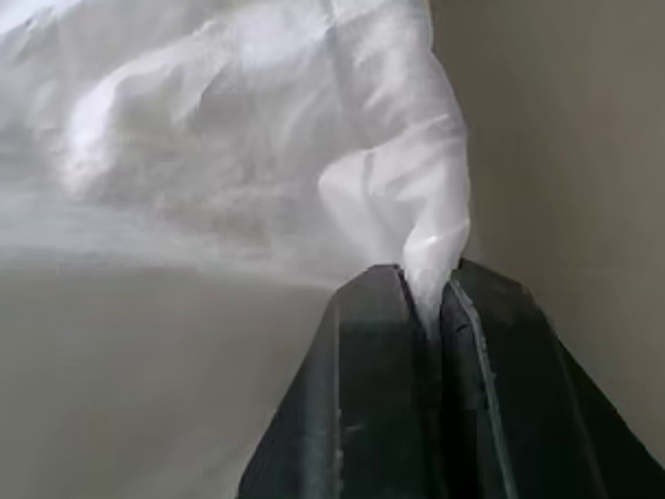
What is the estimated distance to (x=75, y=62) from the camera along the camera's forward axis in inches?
4.70

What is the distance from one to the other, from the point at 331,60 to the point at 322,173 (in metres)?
0.016

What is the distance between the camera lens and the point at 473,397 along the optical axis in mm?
69

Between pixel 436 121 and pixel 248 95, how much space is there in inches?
1.02

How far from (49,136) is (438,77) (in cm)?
5.2

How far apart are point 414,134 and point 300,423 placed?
1.85 inches

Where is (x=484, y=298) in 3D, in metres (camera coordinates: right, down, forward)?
(0.014, 0.005, 0.081)

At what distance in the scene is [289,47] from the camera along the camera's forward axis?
11.6cm

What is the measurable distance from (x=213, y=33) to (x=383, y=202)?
3.7 centimetres

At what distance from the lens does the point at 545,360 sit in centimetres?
7.2

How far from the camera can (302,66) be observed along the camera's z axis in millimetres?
115

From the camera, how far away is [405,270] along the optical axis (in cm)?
9.0

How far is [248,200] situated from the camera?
0.363ft

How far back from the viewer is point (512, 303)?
0.080m

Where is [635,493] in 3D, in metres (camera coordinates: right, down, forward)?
(0.022, 0.018, 0.063)

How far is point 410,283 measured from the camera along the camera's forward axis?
0.289ft

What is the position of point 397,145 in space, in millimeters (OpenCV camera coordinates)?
(8, -13, 106)
